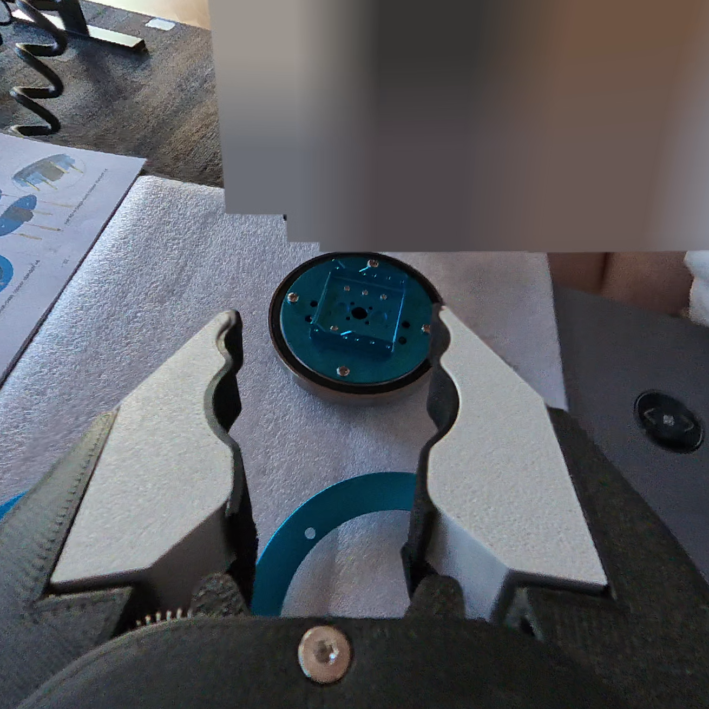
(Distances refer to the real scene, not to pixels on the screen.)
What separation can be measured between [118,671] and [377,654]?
29 millimetres

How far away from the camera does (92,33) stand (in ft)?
5.46

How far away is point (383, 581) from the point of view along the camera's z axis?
0.18m

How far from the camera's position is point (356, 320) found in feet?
0.73

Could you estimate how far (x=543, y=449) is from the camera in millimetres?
83

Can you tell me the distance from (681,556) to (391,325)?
166mm

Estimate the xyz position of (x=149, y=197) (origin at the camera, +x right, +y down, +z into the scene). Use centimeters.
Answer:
(-13.7, -10.4, 28.2)

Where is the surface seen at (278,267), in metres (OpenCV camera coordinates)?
(-0.047, -0.053, 0.262)

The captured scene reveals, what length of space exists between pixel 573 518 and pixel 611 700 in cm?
2.6

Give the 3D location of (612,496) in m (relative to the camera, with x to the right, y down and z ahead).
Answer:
(0.043, 0.023, 0.075)

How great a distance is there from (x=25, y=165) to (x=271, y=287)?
20.5 cm

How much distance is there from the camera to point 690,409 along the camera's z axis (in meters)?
0.24

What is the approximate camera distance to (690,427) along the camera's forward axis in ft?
0.77

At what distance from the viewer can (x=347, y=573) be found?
0.18 meters

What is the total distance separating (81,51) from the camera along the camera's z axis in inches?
65.34

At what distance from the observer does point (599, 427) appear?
0.23m
